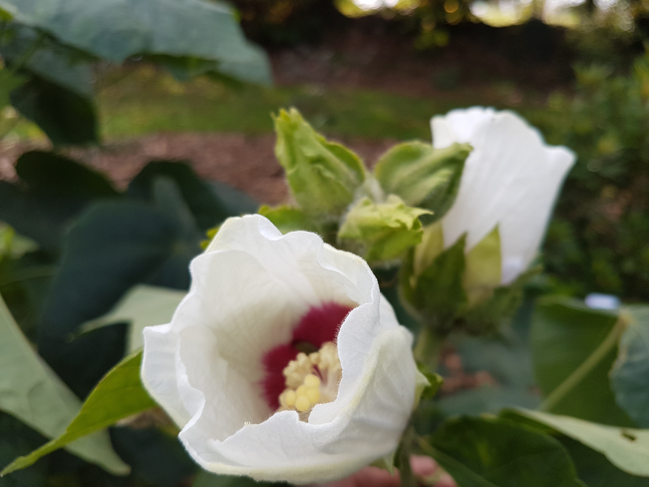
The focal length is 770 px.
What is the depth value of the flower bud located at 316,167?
21.5 cm
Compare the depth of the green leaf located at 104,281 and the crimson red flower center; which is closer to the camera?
The crimson red flower center
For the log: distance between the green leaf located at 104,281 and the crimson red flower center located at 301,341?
12.2 cm
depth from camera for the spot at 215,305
19.9 cm
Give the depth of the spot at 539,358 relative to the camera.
31.5 cm
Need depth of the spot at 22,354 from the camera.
23.3 cm
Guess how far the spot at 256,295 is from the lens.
20.8 cm
